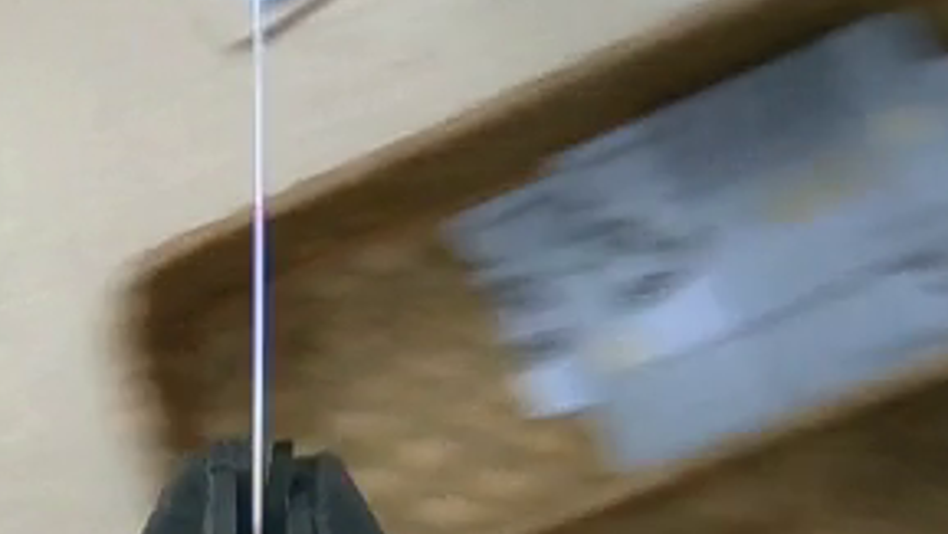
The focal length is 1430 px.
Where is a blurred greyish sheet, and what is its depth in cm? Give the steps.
Pixel: (808, 237)
Opposite edges: (737, 80), (866, 381)
Size in pixels = sqrt((866 - 737)^2 + (381 - 80)^2) = 327 px
Real size ≈ 7.5 cm
Depth = focal length * real size / size in pixels = 1430 * 7.5 / 327 = 32.8 cm
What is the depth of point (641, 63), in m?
0.307
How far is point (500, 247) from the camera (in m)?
0.345
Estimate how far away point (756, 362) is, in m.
0.323
